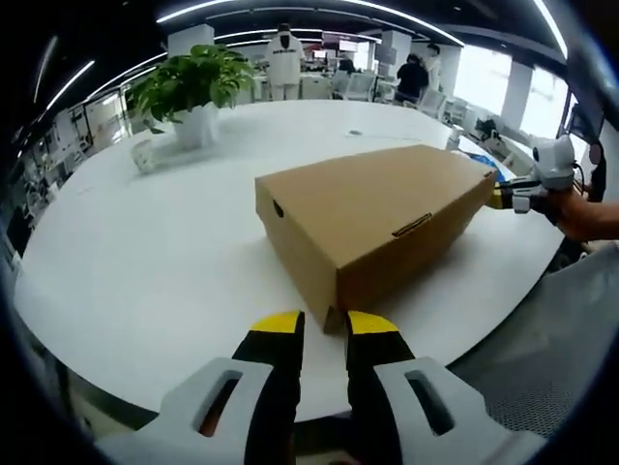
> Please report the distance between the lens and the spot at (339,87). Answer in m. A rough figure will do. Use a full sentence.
The estimated depth of the spot at (339,87) from the camera is 2.56 metres.
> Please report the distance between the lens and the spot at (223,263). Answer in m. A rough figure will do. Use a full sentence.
The estimated depth of the spot at (223,263) from the camera is 0.24 metres.
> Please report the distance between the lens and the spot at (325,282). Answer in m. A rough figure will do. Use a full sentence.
The estimated depth of the spot at (325,282) from the camera is 0.12 metres.
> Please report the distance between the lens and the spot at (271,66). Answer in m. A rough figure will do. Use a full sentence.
The estimated depth of the spot at (271,66) from the camera is 2.07 metres.
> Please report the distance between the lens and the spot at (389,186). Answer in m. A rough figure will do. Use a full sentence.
The estimated depth of the spot at (389,186) from the camera is 0.17 metres.
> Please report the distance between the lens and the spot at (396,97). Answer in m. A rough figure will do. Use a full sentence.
The estimated depth of the spot at (396,97) from the camera is 2.83 metres.
